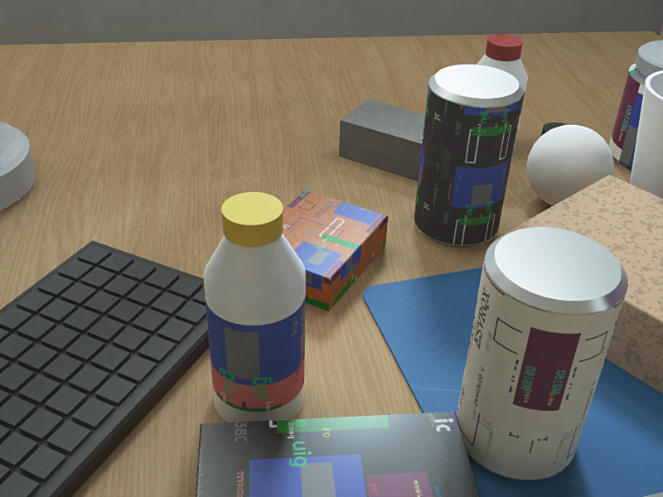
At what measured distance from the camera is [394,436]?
1.316ft

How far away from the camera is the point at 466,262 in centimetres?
56.7

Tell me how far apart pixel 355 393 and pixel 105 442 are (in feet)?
0.47

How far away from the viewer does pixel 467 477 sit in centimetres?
38.1

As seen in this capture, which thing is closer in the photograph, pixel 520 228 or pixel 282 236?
pixel 282 236

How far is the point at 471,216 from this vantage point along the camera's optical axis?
1.845 feet

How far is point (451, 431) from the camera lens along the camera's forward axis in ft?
1.33

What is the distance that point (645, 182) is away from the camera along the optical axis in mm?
598

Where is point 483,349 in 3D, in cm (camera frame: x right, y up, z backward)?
(7.4, -4.9, -37.5)

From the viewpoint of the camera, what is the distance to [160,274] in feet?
1.70

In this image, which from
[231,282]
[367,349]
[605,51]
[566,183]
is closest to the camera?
[231,282]

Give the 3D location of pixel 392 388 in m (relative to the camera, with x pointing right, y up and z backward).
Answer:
(0.036, -0.084, -0.461)

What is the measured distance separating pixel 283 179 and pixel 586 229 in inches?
10.18

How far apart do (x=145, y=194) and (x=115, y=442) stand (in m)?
0.27

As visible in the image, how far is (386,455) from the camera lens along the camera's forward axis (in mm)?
391

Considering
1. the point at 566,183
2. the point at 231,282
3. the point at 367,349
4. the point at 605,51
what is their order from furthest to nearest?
the point at 605,51 > the point at 566,183 > the point at 367,349 > the point at 231,282

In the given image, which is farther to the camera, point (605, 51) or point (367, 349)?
point (605, 51)

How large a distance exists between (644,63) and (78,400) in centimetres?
51.6

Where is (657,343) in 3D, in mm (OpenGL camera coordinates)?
(191, -55, -450)

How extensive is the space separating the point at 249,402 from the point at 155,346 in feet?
0.26

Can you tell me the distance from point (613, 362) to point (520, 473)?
0.12 meters

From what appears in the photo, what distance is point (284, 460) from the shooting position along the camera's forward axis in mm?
387
